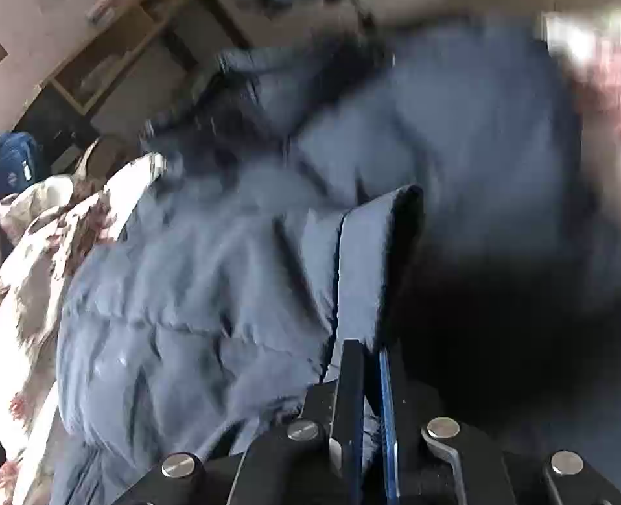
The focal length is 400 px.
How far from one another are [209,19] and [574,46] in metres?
1.809

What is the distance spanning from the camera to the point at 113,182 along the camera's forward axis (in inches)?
22.95

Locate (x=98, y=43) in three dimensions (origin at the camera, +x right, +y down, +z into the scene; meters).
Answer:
(-0.655, -0.607, 0.942)

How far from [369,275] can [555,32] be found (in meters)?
0.329

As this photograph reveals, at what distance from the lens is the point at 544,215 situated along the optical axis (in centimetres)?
16.6

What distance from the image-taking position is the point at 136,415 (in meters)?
0.211

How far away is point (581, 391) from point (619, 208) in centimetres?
10.7

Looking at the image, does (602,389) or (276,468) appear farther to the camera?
(602,389)

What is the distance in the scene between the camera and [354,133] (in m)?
0.268

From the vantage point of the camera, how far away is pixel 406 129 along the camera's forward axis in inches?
9.46

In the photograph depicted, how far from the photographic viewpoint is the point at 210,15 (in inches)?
63.21

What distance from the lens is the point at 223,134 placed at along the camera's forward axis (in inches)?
14.89

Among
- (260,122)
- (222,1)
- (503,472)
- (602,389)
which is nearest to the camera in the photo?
(503,472)

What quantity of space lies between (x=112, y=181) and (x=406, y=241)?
599 millimetres

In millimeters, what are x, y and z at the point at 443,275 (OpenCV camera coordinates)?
(63, 11, 183)

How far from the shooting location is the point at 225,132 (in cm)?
37.7

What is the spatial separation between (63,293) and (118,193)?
0.578 feet

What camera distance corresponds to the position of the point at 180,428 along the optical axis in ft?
0.637

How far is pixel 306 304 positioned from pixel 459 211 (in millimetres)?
90

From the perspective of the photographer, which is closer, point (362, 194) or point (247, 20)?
point (362, 194)

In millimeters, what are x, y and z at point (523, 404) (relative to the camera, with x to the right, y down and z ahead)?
(97, 72, 155)

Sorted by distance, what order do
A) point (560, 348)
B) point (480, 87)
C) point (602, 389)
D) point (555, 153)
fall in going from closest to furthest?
1. point (602, 389)
2. point (560, 348)
3. point (555, 153)
4. point (480, 87)

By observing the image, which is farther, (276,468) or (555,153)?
(555,153)
